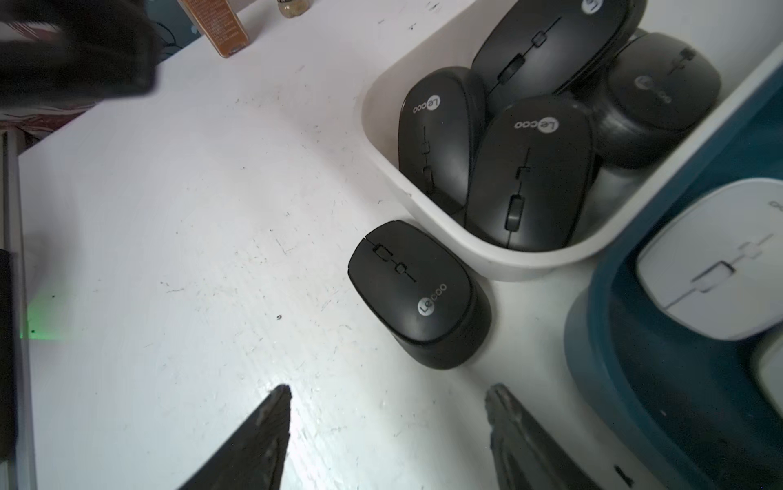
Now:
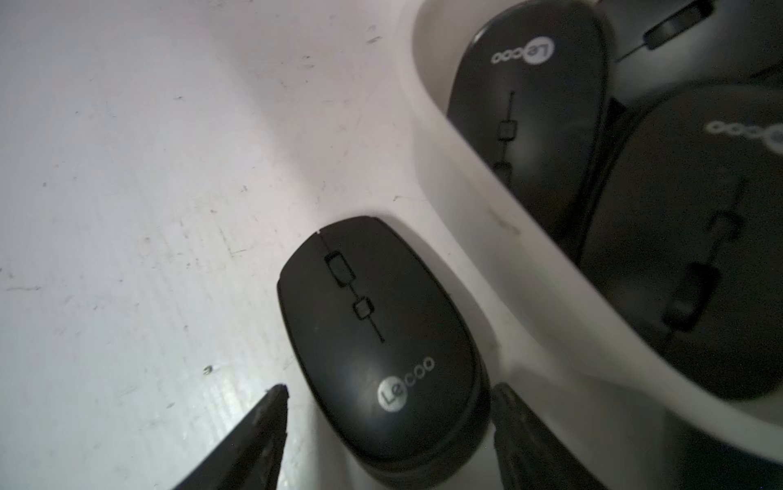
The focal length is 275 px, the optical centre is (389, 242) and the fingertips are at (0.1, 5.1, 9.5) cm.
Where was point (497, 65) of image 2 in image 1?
[416, 114]
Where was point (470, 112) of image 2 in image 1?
[408, 141]
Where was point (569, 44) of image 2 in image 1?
[447, 95]
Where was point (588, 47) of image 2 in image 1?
[457, 95]
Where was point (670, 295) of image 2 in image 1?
[506, 214]
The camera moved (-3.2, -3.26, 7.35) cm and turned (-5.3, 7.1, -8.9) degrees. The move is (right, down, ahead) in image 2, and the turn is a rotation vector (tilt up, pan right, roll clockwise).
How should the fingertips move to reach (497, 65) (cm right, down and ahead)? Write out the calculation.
In image 1: (416, 114)
Lens distortion: small
With the camera's turn undone = (416, 114) rotated by (5.3, -7.1, 8.9) degrees = (405, 86)
Shift in x = 405 - 497 = -92 px
Pixels from centre = 405 - 389 = 16 px
Depth = (focal length * move right - pixels from centre * move ahead) / shift = (275 * (-3.2) - 16 * 7.35) / (-92) = (-880 - 117.6) / (-92) = -997.6 / (-92) = 10.8 cm
Right of the camera ≈ 4.3 cm
Down from the camera ≈ -6.5 cm
From the fingertips = (right, down, depth) - fingertips = (4.3, -6.5, 10.8) - (0.1, 5.1, 9.5) = (4.2, -11.6, 1.3) cm
Between the fingers? no
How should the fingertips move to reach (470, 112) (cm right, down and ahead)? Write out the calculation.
In image 1: (408, 141)
Lens distortion: small
With the camera's turn undone = (408, 141) rotated by (5.3, -7.1, 8.9) degrees = (392, 113)
Shift in x = 392 - 470 = -78 px
Pixels from centre = 392 - 389 = 3 px
Depth = (focal length * move right - pixels from centre * move ahead) / shift = (275 * (-3.2) - 3 * 7.35) / (-78) = (-880 - 22.05) / (-78) = -902.05 / (-78) = 11.6 cm
Right of the camera ≈ 3.4 cm
Down from the camera ≈ -5.1 cm
From the fingertips = (right, down, depth) - fingertips = (3.4, -5.1, 11.6) - (0.1, 5.1, 9.5) = (3.3, -10.2, 2.1) cm
Between the fingers? no
